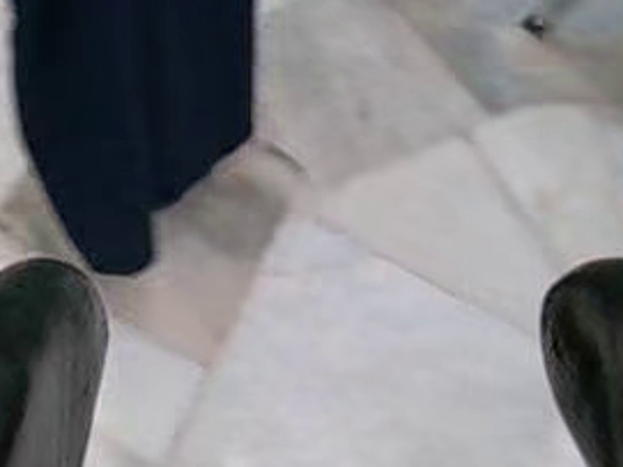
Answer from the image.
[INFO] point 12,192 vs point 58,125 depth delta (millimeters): 275
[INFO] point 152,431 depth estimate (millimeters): 842
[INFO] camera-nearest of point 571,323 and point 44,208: point 571,323
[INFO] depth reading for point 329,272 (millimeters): 969
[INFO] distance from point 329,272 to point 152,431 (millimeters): 252
